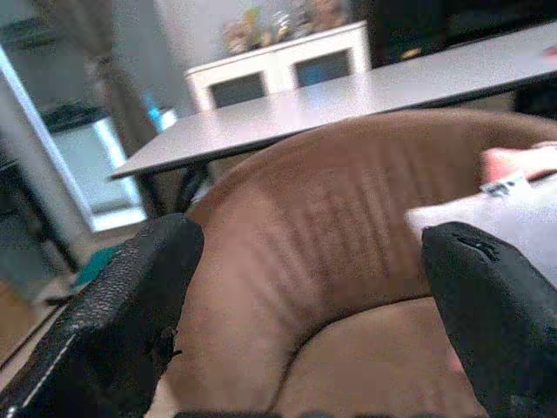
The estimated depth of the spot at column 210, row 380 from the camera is 51.9 centimetres.
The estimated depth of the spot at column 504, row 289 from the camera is 6.5 centimetres.
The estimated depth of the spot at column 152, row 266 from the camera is 7.0 centimetres.
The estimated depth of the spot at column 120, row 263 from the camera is 7.0 centimetres.
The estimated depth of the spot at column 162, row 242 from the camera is 7.6 centimetres.
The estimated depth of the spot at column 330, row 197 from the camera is 71.0 centimetres.
